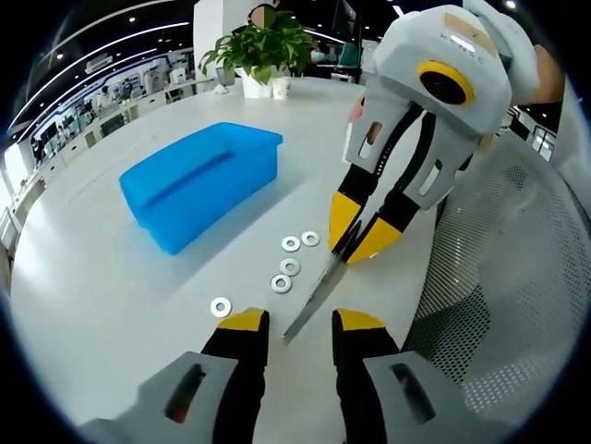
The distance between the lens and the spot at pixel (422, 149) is 0.10 meters.
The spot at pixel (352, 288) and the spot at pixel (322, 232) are 0.06 meters apart.
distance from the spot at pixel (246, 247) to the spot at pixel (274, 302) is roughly 0.05 meters
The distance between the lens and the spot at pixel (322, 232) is 0.18 meters.
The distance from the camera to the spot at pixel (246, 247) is 0.16 meters.
